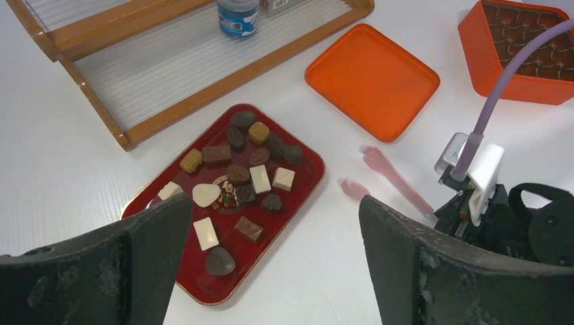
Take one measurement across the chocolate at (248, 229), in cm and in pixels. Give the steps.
True span ≈ 3.4 cm
Opposite edges: (237, 222), (260, 237)
Apparent span = √((260 - 237)² + (237 - 222)²) = 27 px
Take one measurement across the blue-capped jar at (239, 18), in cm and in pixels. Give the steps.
True span ≈ 5.8 cm
Opposite edges: (218, 18), (256, 18)
Apparent span = 256 - 218 = 38 px
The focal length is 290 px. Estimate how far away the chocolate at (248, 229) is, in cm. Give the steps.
Distance from the camera = focal length · true span / apparent span = 290 · 3.4 / 27 = 36.5 cm
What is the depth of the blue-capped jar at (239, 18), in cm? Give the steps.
Distance from the camera = focal length · true span / apparent span = 290 · 5.8 / 38 = 44.3 cm
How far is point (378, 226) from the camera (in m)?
0.118
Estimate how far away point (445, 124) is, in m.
0.487
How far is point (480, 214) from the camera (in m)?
0.283
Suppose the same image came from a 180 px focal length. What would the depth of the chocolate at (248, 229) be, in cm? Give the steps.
Distance from the camera = focal length · true span / apparent span = 180 · 3.4 / 27 = 22.7 cm
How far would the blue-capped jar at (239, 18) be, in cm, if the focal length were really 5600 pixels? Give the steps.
Distance from the camera = focal length · true span / apparent span = 5600 · 5.8 / 38 = 854.7 cm
